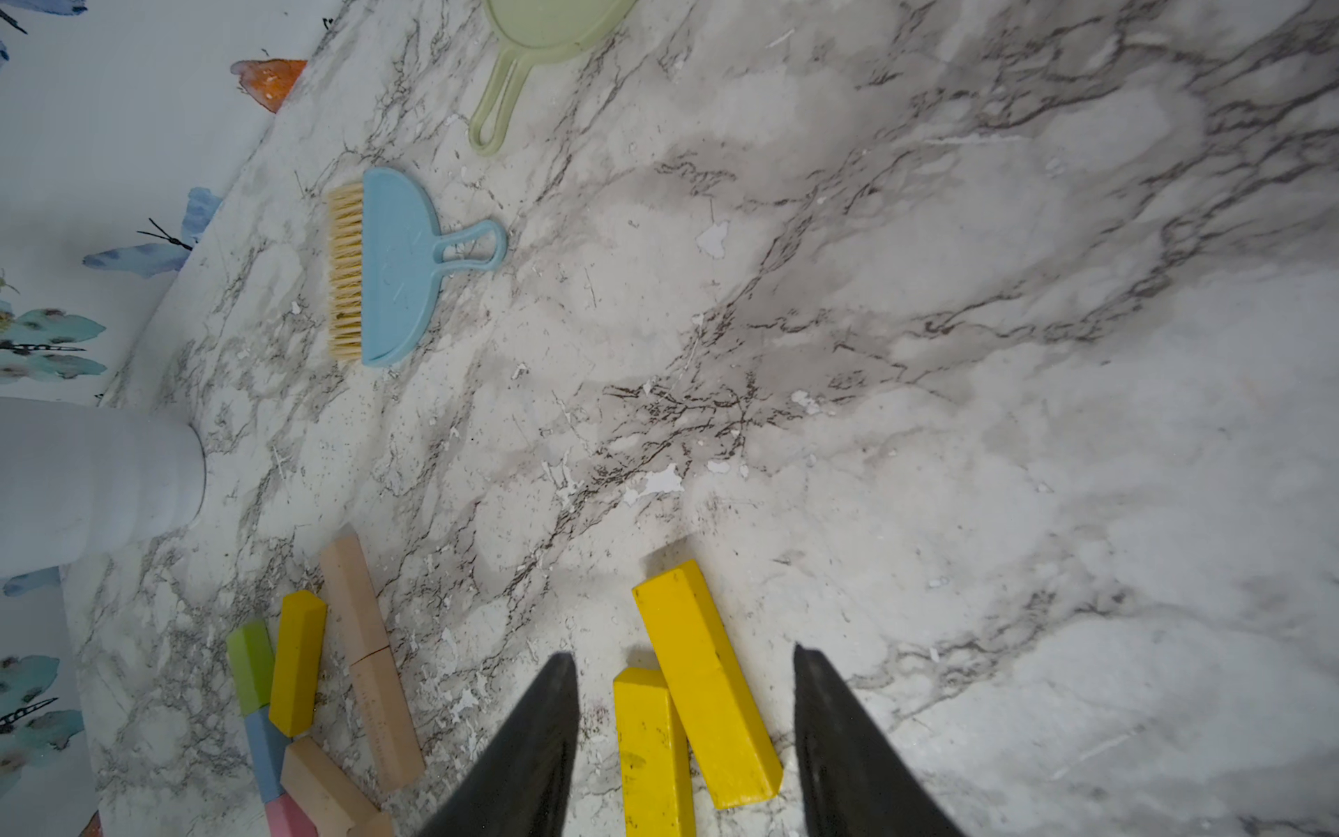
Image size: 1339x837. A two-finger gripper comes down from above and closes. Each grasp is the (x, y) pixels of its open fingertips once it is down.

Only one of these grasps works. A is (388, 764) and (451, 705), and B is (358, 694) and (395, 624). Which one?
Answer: B

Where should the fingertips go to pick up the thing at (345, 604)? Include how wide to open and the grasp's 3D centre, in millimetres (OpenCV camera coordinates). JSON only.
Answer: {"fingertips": [[343, 661], [395, 594]], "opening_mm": 77, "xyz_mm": [-205, 134, 315]}

